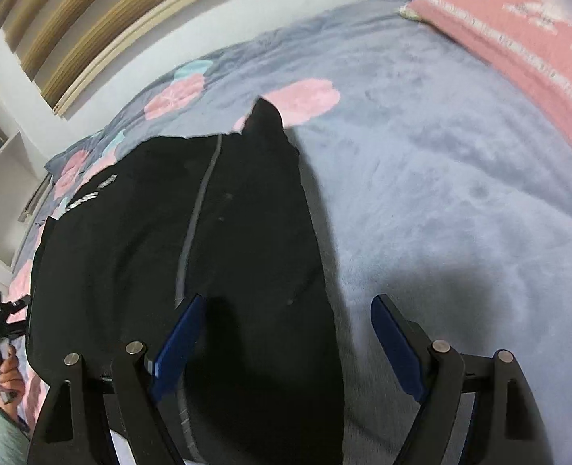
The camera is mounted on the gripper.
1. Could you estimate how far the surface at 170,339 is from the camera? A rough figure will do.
The depth is 7cm.
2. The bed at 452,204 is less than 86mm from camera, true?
No.
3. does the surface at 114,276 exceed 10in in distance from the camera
No.
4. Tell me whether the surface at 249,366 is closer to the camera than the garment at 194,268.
Yes.
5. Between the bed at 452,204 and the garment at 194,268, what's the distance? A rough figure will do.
~19cm
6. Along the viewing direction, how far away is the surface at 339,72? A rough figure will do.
33cm from the camera.
